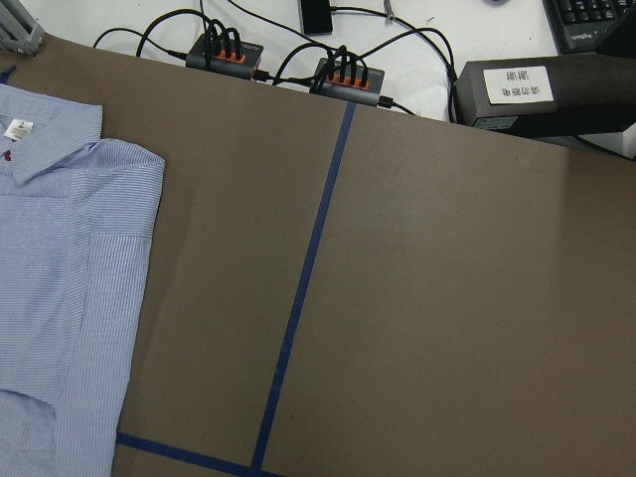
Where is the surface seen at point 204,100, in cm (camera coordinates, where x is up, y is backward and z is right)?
(15.6, -52.5, -13.1)

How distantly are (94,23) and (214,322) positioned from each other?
508 mm

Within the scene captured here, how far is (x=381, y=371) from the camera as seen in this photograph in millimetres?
448

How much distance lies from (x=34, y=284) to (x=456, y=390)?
43.7 centimetres

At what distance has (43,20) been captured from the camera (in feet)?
2.222

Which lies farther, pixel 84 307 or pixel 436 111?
pixel 436 111

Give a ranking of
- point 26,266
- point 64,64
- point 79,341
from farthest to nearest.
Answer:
point 64,64 → point 26,266 → point 79,341

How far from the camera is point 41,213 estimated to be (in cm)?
48.9

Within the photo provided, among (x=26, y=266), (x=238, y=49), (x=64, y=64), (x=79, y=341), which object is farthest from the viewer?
(x=238, y=49)

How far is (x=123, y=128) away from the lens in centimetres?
51.6

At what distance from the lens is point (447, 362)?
451 millimetres

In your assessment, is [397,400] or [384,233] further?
[384,233]

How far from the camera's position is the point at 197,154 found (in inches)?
20.01

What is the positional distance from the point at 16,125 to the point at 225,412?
0.394m

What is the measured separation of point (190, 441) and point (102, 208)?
0.779ft

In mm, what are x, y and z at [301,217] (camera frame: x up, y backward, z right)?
(21, -489, -19)

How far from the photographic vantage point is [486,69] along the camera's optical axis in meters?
0.576

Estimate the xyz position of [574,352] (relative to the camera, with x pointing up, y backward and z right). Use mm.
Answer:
(-114, -454, 253)

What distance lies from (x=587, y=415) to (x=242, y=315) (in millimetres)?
347

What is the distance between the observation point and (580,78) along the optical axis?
574mm

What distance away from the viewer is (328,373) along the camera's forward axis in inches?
17.62

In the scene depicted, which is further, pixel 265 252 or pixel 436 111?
pixel 436 111
